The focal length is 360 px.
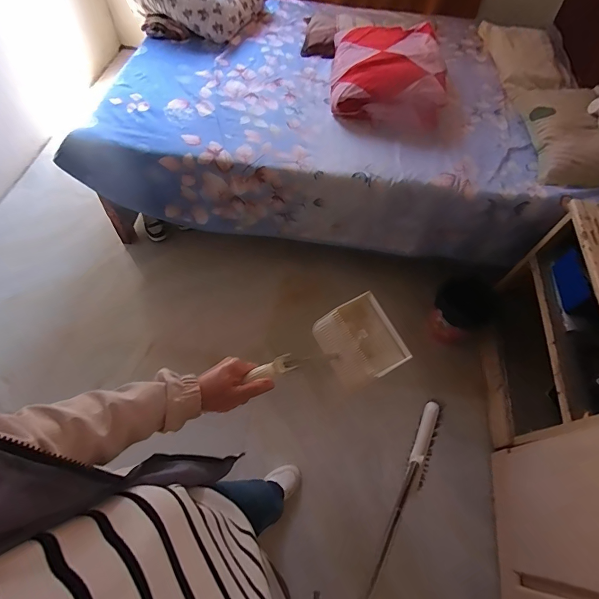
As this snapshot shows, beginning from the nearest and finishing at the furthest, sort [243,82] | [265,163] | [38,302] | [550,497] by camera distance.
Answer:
[550,497] < [265,163] < [243,82] < [38,302]

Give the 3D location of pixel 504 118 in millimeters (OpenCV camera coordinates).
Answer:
(924, -814, 1620)

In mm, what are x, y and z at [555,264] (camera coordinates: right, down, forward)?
(945, -128, 1326)

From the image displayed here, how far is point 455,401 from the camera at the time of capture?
5.463ft

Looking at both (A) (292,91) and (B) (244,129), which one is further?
(A) (292,91)

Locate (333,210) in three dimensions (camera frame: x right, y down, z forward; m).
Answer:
(0.143, -0.373, 1.505)

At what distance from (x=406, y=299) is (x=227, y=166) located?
3.227 ft

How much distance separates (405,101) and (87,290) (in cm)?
175.4

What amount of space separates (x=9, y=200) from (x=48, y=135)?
1.850 feet

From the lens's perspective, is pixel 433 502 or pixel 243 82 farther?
pixel 433 502

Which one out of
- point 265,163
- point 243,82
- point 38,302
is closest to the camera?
point 265,163

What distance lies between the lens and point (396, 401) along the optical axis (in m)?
1.515

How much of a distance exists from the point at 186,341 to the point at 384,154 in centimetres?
125.9

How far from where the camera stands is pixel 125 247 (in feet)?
6.060

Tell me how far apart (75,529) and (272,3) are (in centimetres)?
254.5

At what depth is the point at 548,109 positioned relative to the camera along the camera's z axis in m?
1.542

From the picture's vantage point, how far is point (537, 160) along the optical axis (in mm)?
1447

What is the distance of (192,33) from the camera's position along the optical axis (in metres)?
1.819

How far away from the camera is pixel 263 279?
1.860 metres

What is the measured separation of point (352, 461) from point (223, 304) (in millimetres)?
959

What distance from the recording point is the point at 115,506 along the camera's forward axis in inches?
10.79

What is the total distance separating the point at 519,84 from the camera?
1732 mm

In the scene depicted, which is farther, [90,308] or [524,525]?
[90,308]
